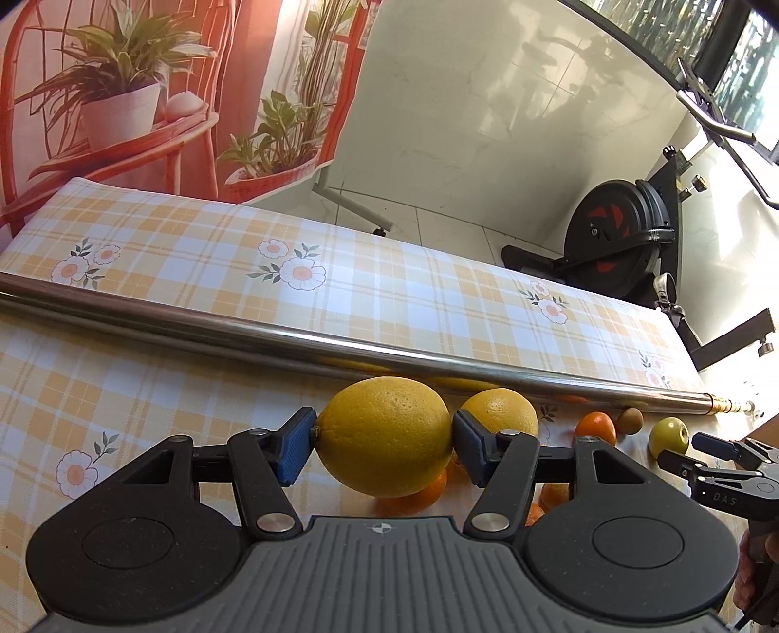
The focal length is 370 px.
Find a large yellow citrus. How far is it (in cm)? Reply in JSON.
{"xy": [385, 431], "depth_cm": 12.8}
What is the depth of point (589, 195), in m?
1.180
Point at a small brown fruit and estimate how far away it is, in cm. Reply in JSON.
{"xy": [631, 418], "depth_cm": 27.7}
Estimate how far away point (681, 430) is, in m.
0.256
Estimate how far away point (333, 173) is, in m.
1.242
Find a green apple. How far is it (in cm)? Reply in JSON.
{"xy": [669, 434], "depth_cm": 25.9}
